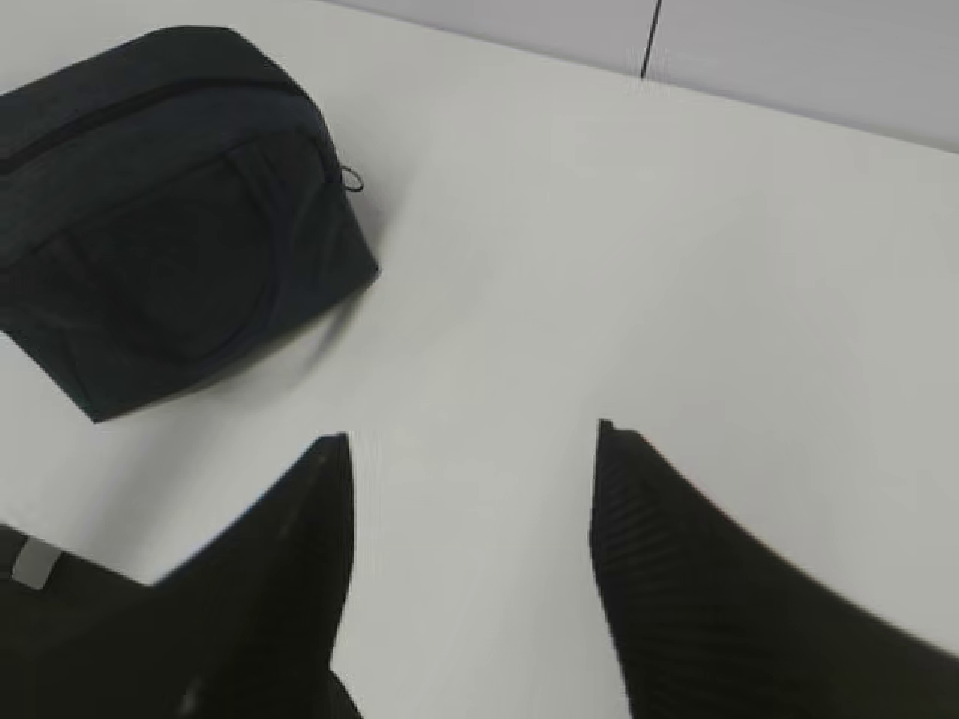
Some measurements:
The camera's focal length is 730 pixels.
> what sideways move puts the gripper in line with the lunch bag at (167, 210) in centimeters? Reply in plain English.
About 16.5 centimetres left, I think.
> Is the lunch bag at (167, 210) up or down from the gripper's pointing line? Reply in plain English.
You'd move down.
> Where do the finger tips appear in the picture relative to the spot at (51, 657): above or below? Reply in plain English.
The finger tips appear above the spot at (51, 657) in the picture.
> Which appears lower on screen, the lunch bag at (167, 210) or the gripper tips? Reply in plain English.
The gripper tips are lower in the frame.
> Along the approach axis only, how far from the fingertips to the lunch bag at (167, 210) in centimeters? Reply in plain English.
About 30.5 centimetres along the axis.
